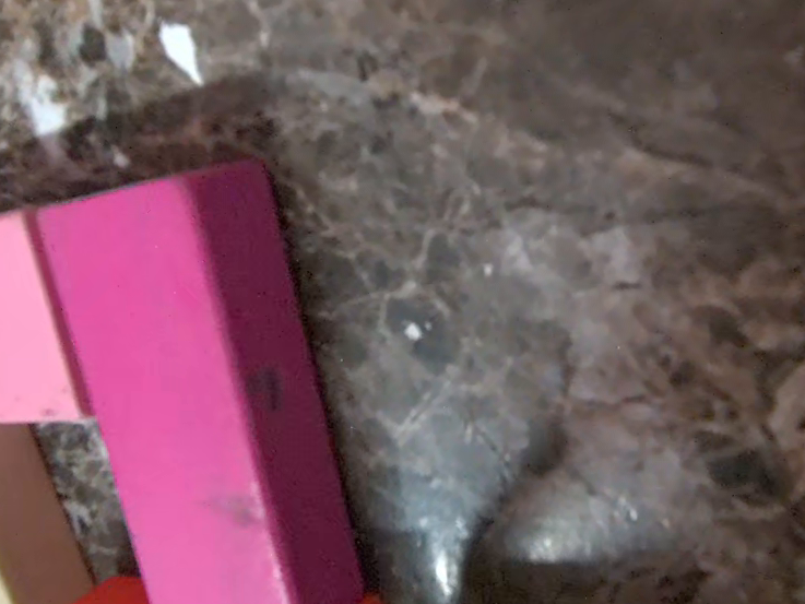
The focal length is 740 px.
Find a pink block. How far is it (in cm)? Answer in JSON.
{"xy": [168, 259], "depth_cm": 8.9}
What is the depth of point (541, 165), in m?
0.082
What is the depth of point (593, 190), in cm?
8.0
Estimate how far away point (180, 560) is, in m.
0.102
